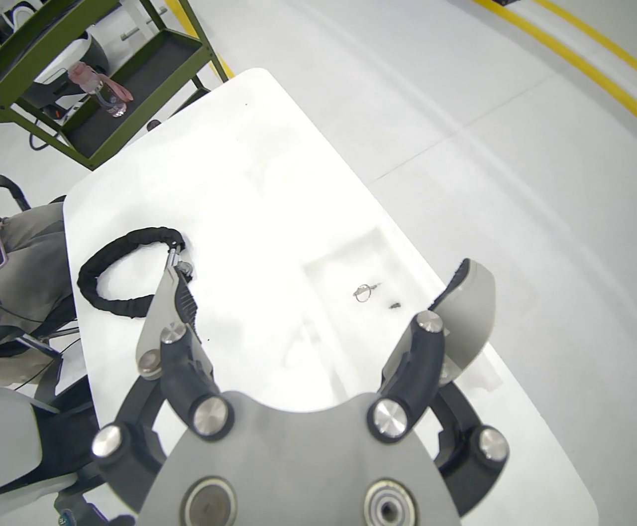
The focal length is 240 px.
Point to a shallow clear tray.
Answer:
(318, 259)

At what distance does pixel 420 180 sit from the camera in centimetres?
104.8

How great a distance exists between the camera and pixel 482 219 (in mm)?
952

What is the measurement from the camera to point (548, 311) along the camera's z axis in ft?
2.670

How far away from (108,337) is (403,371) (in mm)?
542

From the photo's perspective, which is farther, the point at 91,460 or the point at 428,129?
the point at 428,129

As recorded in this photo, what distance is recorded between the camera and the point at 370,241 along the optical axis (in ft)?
1.178

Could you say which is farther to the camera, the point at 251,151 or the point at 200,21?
the point at 200,21

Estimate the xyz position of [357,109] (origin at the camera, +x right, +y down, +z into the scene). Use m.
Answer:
(0.248, -0.762, 1.226)

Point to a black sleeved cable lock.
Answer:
[125,274]

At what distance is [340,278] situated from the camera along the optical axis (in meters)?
0.354

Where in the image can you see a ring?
(366,292)

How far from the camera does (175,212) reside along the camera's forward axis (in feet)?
1.535

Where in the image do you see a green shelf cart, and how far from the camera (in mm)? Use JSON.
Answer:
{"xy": [138, 124], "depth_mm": 819}

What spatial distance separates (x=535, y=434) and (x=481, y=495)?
340mm

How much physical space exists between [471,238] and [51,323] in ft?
4.788

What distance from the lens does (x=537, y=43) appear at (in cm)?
116.2

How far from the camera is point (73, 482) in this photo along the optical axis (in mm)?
565

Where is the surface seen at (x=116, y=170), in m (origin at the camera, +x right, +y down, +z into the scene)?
(-0.450, -0.195, 0.535)

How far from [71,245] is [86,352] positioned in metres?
0.242

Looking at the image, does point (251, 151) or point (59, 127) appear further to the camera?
point (59, 127)
